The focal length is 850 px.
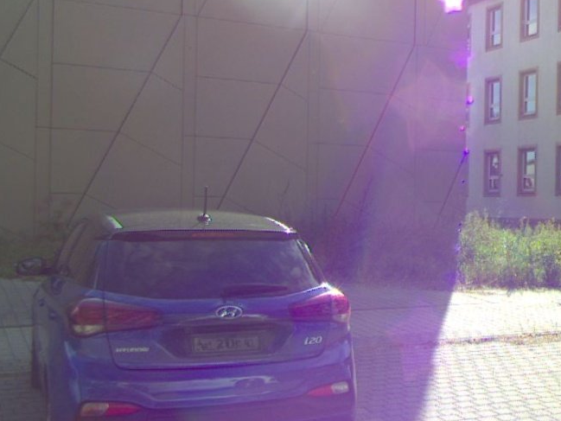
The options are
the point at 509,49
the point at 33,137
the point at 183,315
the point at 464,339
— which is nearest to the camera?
the point at 183,315

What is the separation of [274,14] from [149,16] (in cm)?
265

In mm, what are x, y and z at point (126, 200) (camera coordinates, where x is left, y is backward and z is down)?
(2980, -18226, -186)

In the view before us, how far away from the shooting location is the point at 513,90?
38.7 m

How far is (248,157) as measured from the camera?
19.0m

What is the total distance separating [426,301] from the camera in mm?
11916

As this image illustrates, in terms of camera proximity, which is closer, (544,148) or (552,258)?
(552,258)

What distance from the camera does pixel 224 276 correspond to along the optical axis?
15.7ft

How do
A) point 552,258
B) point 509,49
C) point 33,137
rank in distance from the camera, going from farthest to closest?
point 509,49, point 33,137, point 552,258

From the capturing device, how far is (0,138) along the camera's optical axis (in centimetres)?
1748

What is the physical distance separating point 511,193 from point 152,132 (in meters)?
24.4

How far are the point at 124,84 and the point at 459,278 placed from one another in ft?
26.6

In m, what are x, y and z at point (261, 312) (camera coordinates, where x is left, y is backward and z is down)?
(0.09, -4.86, 0.54)

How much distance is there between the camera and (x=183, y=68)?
18.5m

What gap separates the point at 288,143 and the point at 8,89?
5.55 m

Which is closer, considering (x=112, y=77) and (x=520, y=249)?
(x=520, y=249)

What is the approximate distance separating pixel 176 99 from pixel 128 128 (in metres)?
1.14

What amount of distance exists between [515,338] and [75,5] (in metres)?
12.1

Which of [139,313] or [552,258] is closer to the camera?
[139,313]

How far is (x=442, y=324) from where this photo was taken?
995cm

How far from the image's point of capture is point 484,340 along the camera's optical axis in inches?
361

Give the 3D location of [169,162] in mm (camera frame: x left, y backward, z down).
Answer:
(2175, -18479, -959)

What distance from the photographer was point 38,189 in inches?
695
